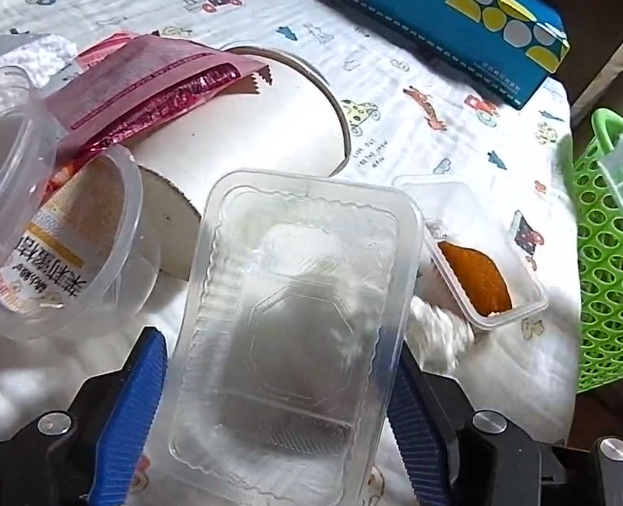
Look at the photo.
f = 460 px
Prompt: What is the depth value of the tipped paper cup located at [254, 148]?
Response: Approximately 15.2 cm.

Prompt: Which of the point at [4, 374] and the small sauce tray located at [476, 266] is at the greater distance from the camera?
Response: The small sauce tray located at [476, 266].

Prompt: how far between the pink wrapper located at [150, 88] and the tipped paper cup located at [254, 148]
Response: Approximately 4.1 cm.

Prompt: Is the point at [431, 91] farther from the camera than the pink wrapper located at [150, 88], or is it the other way around?
Response: The point at [431, 91].

Prompt: Can you tell if the labelled tub located at [68, 266] is more than 7 cm away from the camera?
Response: Yes.

Prompt: Identify the one closer to the camera: the point at [587, 117] or the point at [338, 352].
Response: The point at [338, 352].

Prompt: So how far away from us is the point at [11, 414] in this picture?
Response: Approximately 11.7 cm.

